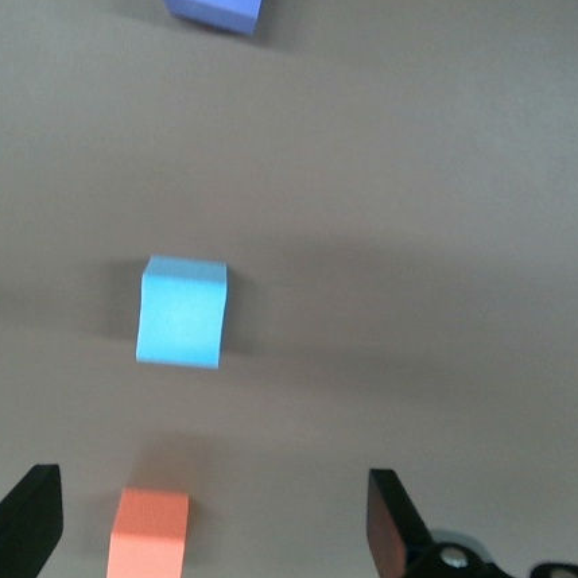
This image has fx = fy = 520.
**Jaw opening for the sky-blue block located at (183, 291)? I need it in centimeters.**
5.7

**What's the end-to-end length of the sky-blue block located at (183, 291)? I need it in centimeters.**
8.2

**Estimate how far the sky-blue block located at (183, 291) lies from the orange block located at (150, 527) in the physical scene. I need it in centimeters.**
21.5

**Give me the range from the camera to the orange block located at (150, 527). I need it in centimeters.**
43.5

